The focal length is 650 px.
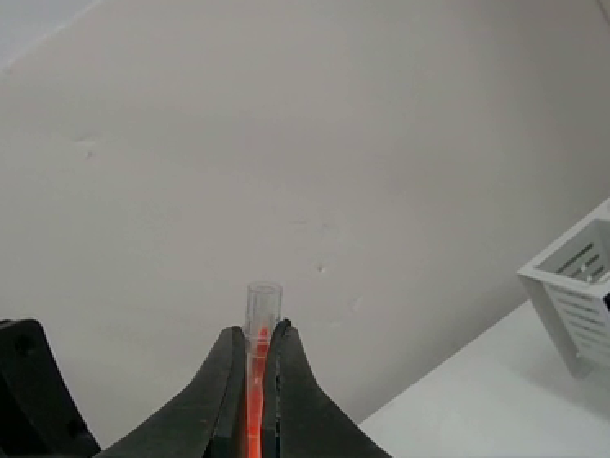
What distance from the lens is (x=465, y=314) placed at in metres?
0.81

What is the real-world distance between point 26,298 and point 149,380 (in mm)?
164

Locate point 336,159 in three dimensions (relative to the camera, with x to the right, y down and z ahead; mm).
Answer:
(35, -79, 749)

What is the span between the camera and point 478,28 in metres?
0.77

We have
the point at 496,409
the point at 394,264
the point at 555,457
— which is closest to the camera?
the point at 555,457

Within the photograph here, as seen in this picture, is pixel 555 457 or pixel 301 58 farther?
pixel 301 58

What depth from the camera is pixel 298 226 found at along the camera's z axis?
0.75m

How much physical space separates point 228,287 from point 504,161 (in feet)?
1.20

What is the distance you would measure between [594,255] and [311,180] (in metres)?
0.31

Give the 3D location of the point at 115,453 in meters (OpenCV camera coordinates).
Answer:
(-0.023, 0.027, 0.077)

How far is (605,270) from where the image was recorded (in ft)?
1.94

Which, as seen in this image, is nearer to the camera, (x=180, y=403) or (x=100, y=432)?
(x=180, y=403)

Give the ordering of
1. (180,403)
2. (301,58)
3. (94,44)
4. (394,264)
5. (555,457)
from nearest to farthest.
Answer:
(180,403) < (555,457) < (94,44) < (301,58) < (394,264)

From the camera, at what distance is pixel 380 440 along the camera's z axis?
0.70m

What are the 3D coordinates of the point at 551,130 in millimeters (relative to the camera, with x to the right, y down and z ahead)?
(301, -120, 801)

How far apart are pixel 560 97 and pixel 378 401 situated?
1.421 feet

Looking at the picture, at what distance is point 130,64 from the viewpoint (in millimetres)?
691

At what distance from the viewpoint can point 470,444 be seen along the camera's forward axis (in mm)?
616

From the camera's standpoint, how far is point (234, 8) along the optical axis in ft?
2.32

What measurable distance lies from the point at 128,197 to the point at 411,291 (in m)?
0.35

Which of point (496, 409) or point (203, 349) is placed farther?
point (203, 349)

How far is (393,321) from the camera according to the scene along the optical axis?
786 millimetres

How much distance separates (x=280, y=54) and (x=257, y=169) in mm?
128
